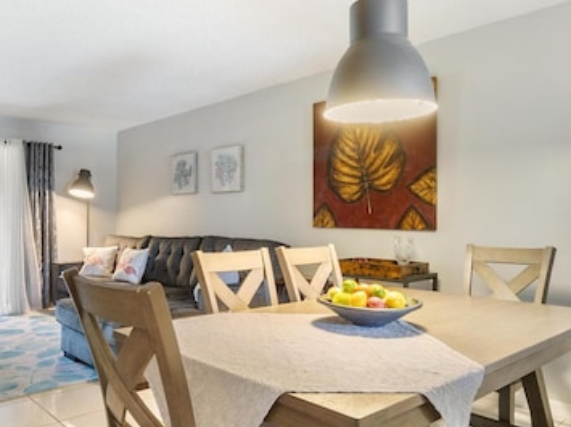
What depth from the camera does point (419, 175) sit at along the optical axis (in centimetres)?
345

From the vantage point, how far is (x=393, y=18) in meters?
1.83

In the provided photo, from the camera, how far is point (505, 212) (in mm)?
3104

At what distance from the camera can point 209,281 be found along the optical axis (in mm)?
2056

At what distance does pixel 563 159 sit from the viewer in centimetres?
292

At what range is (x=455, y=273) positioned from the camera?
3308mm

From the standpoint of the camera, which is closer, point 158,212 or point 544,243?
point 544,243

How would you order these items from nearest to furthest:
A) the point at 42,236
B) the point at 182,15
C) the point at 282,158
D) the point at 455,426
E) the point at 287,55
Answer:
the point at 455,426 < the point at 182,15 < the point at 287,55 < the point at 282,158 < the point at 42,236

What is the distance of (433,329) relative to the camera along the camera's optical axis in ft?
5.42

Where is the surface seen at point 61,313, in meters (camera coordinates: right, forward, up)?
(-1.79, 3.69, -0.80)

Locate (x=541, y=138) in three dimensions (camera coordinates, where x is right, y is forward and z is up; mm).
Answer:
(1402, 2998, 409)

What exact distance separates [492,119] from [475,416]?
5.83 ft

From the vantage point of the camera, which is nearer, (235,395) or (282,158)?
(235,395)

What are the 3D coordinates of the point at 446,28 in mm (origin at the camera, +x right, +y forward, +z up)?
(963, 3259, 1137)

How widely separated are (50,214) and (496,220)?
4.78 metres

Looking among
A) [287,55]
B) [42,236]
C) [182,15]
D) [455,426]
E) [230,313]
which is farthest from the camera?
[42,236]

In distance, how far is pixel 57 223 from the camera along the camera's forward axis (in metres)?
5.82

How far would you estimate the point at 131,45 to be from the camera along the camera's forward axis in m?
3.32

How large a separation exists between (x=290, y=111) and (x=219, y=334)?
3037 millimetres

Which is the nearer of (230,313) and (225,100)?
(230,313)

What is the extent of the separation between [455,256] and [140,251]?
2875 millimetres

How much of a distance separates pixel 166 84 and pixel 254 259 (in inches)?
101

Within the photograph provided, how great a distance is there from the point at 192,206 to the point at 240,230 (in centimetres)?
83
